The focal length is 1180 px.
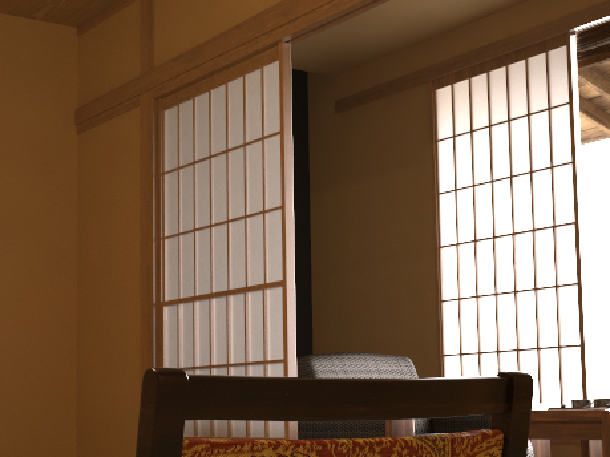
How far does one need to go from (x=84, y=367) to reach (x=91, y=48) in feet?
5.26

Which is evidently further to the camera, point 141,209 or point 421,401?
point 141,209

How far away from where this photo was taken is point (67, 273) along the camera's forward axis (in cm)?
588

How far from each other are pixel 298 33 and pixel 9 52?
1.98 meters

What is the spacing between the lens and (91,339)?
226 inches

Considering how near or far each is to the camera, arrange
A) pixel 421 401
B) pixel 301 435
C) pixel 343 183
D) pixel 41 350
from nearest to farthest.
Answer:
pixel 421 401, pixel 301 435, pixel 41 350, pixel 343 183

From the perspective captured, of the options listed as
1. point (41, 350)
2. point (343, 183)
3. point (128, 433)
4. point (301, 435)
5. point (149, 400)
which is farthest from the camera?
point (343, 183)

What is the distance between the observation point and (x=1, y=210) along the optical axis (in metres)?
5.72

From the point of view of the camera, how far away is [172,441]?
1045 mm

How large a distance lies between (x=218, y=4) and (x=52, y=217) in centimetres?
155

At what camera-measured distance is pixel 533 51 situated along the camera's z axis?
5814 millimetres

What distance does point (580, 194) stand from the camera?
18.1 feet

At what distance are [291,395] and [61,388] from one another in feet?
15.9

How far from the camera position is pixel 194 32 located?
512cm

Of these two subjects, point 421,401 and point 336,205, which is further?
point 336,205

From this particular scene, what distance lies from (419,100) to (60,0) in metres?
2.00

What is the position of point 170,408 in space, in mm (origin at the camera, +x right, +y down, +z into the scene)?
(-120, 160, 1043)

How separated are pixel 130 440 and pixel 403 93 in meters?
2.52

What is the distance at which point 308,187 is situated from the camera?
7234 millimetres

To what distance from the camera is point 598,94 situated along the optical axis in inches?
280

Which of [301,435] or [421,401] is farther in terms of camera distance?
[301,435]

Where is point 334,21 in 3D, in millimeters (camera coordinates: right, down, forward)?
(108, -762, 4382)

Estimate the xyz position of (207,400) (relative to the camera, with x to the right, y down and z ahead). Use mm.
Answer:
(-89, 158, 1074)
